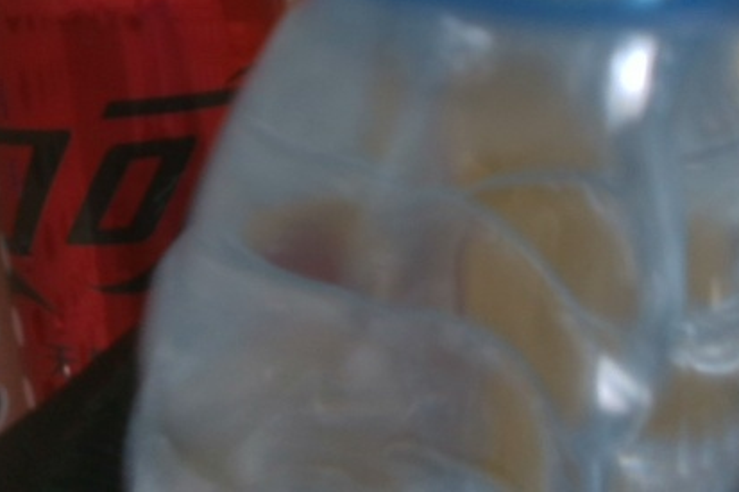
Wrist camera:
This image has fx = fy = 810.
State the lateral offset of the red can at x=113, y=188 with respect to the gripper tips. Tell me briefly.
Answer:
59 mm left, more or less.
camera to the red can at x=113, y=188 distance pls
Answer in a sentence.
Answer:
That's 168 mm.
